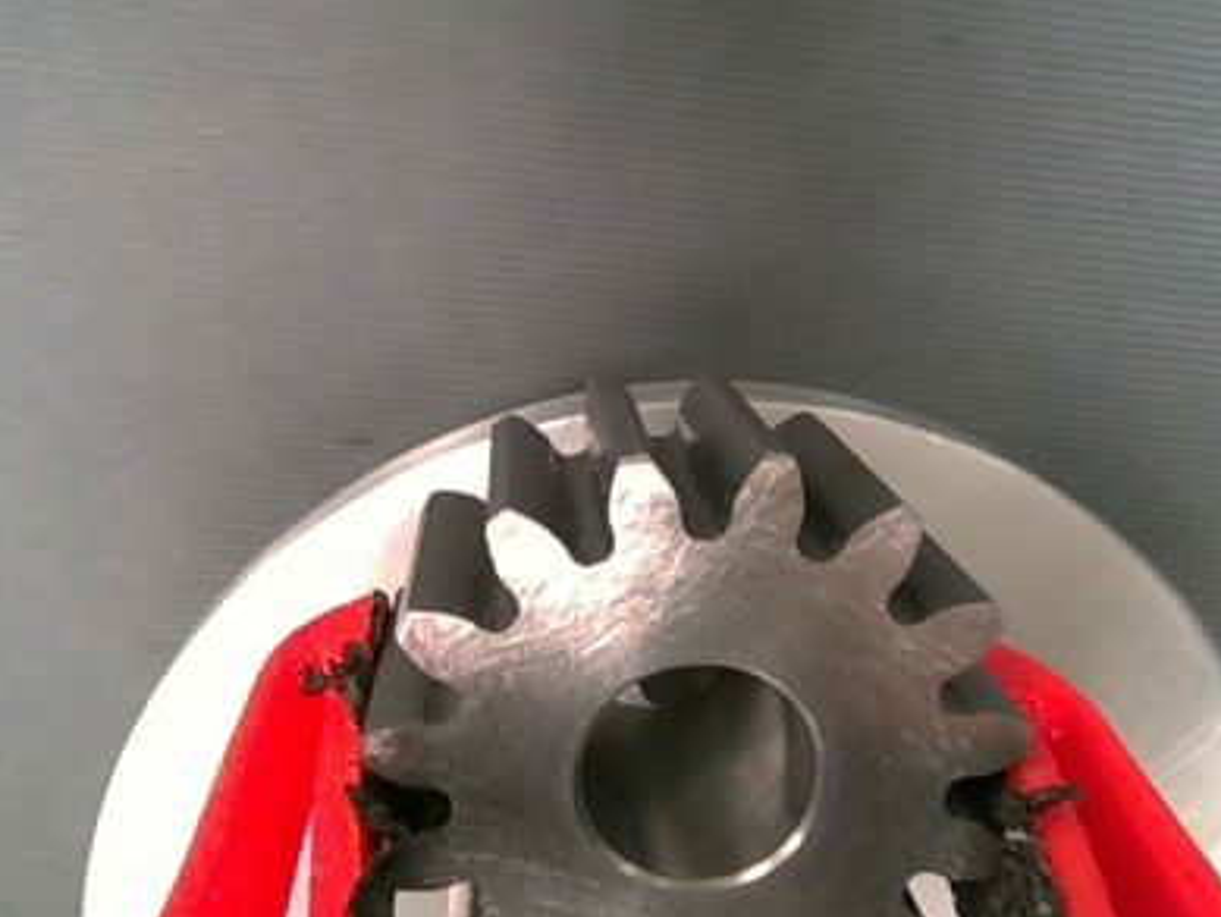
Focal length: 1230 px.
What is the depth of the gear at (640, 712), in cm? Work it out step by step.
Physical size ≈ 3.6 cm
Endpoints: (394, 646), (945, 795)
Apparent size = sqrt((945 - 394)^2 + (795 - 646)^2) = 571 px
Distance from the camera = focal length * physical size / apparent size = 1230 * 3.6 / 571 = 7.8 cm
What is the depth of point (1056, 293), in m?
0.128
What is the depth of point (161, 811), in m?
0.130
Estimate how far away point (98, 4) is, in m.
0.116
